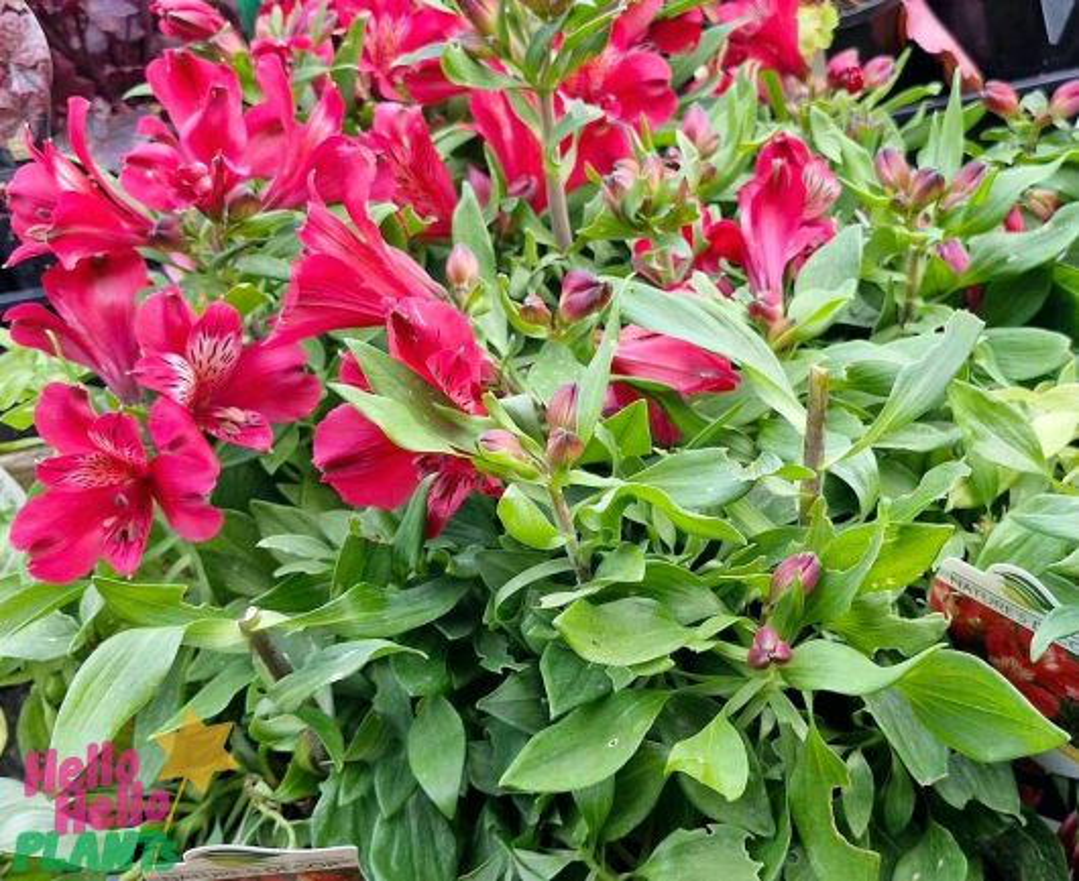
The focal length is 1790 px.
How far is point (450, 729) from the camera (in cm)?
50.9
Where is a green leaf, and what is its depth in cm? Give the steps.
Position in the image: (381, 609)
Edges: (275, 625), (463, 595)
Size in pixels = √((463 - 275)² + (625 - 595)²) = 190 px
Real size ≈ 5.4 cm
Distance = focal length × real size / size in pixels = 1790 × 5.4 / 190 = 50.9 cm
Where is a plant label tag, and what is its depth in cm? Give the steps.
Position in the image: (265, 865)
Edges: (147, 875), (359, 863)
Size in pixels = √((359 - 147)² + (875 - 863)²) = 212 px
Real size ≈ 6.0 cm
Distance = focal length × real size / size in pixels = 1790 × 6.0 / 212 = 50.7 cm
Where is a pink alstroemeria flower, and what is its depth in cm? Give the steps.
Position in the image: (377, 452)
Edges: (377, 507), (450, 306)
Size in pixels = √((450 - 377)² + (507 - 306)²) = 214 px
Real size ≈ 5.9 cm
Distance = focal length × real size / size in pixels = 1790 × 5.9 / 214 = 49.4 cm
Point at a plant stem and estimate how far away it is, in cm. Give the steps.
Position in the image: (554, 175)
Edges: (542, 92), (564, 249)
Size in pixels = √((564 - 542)² + (249 - 92)²) = 159 px
Real size ≈ 5.6 cm
Distance = focal length × real size / size in pixels = 1790 × 5.6 / 159 = 63.0 cm
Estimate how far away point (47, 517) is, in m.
0.503
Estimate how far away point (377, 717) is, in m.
0.527
